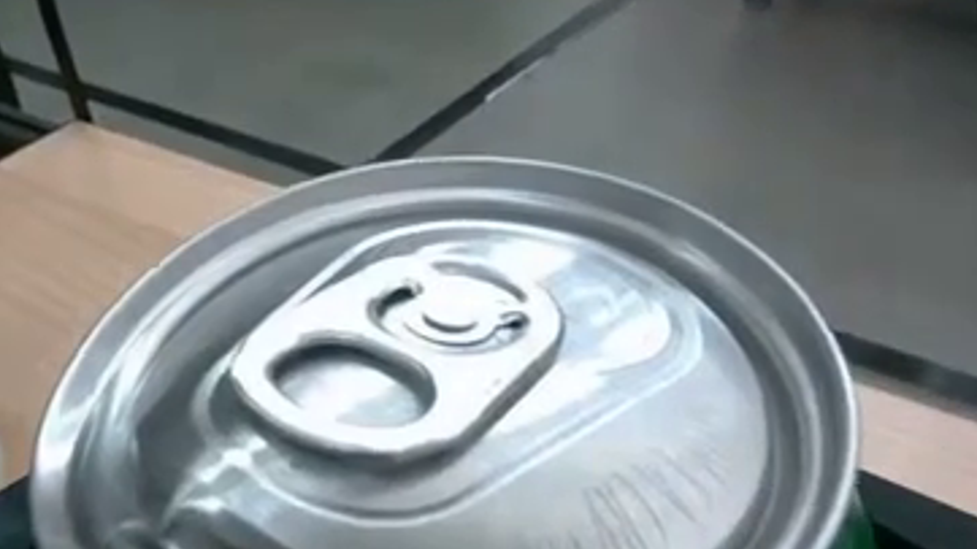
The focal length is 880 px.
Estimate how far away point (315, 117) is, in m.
2.12
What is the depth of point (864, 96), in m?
2.05
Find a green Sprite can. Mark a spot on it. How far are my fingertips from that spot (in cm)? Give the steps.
Where the fingertips would meet: pixel (460, 469), depth ≈ 10.9 cm
Green Sprite can: pixel (450, 534), depth ≈ 5.9 cm
Ahead = object depth - fingertip depth = 5.9 - 10.9 = -5.0 cm
Right of the fingertips ≈ -0.5 cm
Down from the fingertips ≈ -0.4 cm
Distance = sqrt(ahead^2 + right^2 + down^2) = sqrt((-5.0)^2 + (-0.5)^2 + (-0.4)^2) = 5.0 cm
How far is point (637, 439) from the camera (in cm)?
6.4
